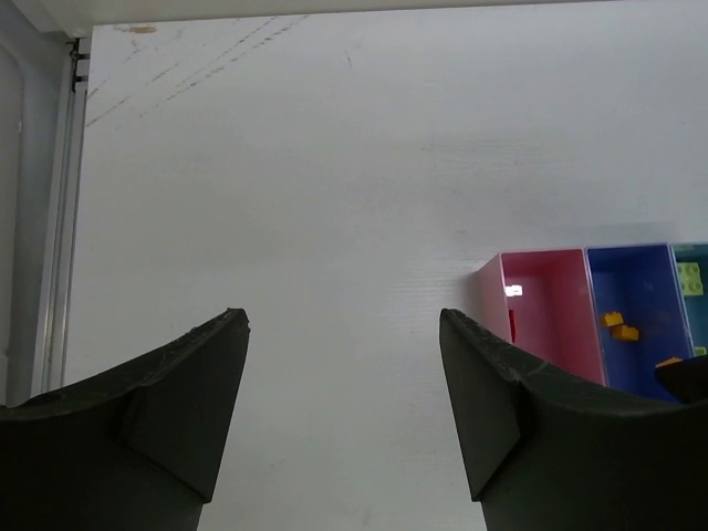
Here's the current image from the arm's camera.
Out of the spot at (173, 112) and the spot at (90, 501), which is closer in?
Answer:
The spot at (90, 501) is closer.
distance the spot at (677, 93) and the spot at (18, 271)
Answer:
approx 30.4 inches
In this image, is the spot at (675, 63) over 30 inches away from the camera?
Answer:
no
How far off is the spot at (18, 271) from whoever took this picture?
Answer:
Close to 19.4 inches.
distance from camera to the spot at (601, 92)?
Answer:
That's 18.8 inches.
